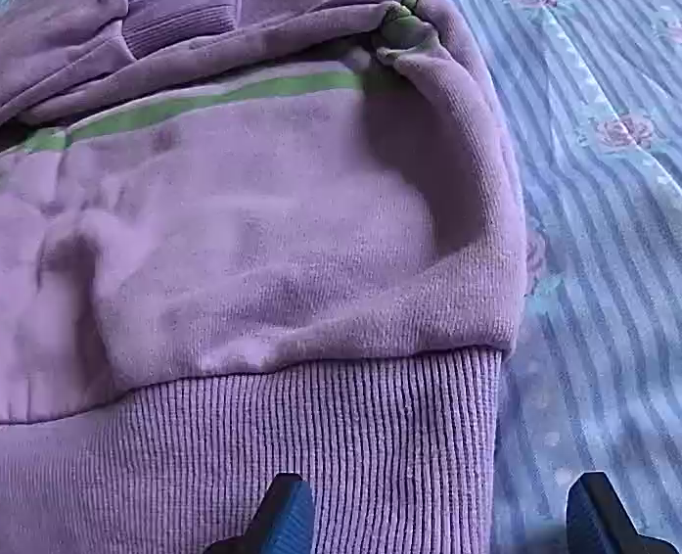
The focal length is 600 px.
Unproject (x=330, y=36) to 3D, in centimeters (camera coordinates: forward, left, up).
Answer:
(22.0, 0.7, 9.2)

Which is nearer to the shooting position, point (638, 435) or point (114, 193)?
point (638, 435)

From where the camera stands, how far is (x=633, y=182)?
155mm

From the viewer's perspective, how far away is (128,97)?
24.9cm

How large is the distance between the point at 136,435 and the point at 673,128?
18.5 centimetres

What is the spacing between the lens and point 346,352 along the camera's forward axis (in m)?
0.137

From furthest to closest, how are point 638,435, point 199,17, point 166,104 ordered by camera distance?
point 199,17, point 166,104, point 638,435

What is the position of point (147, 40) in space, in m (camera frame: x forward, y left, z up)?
(0.256, 0.093, 0.109)

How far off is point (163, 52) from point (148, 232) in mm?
104

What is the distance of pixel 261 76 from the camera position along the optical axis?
22.5 cm

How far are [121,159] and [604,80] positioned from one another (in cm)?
18.1

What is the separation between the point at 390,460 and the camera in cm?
12.3

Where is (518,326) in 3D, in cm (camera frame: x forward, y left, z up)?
(13.1, -4.0, -1.1)

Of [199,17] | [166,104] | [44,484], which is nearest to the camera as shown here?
[44,484]

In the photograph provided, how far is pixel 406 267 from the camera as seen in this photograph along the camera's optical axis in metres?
0.151

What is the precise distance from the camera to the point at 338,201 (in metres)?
0.175

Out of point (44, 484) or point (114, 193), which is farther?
point (114, 193)

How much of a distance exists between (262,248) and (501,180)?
0.067 meters

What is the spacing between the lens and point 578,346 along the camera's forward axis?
13.5 cm

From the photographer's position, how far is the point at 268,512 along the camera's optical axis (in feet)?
0.327

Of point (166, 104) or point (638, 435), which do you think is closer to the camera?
point (638, 435)

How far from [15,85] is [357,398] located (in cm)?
22.9

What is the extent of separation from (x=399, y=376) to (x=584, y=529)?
0.053 m
